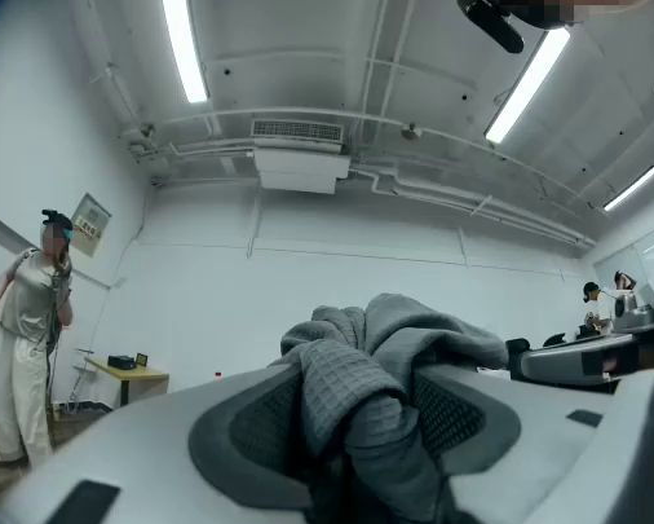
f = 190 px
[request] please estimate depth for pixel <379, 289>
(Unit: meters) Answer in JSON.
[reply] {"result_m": 2.07}
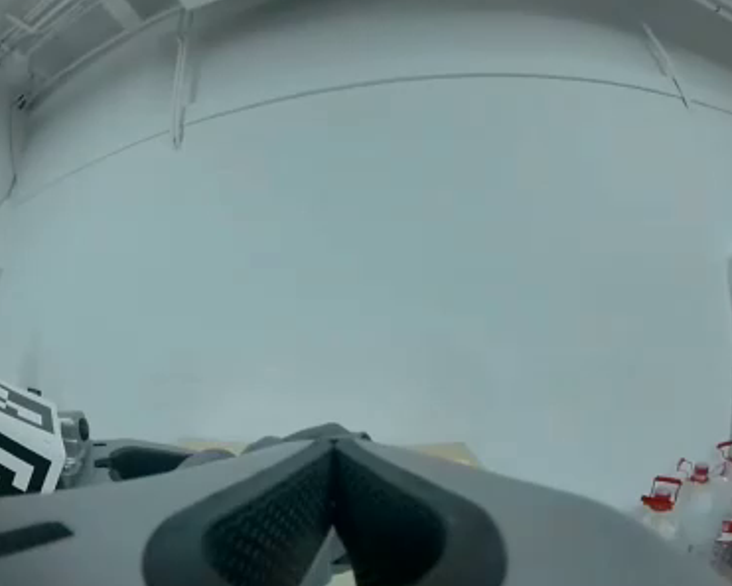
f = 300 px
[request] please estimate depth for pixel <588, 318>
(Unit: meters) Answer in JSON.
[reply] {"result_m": 0.99}
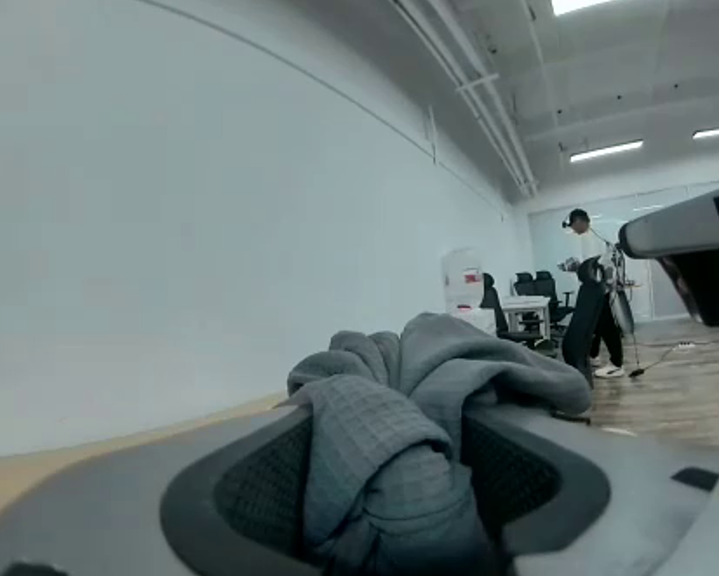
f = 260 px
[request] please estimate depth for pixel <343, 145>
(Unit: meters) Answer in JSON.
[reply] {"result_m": 1.29}
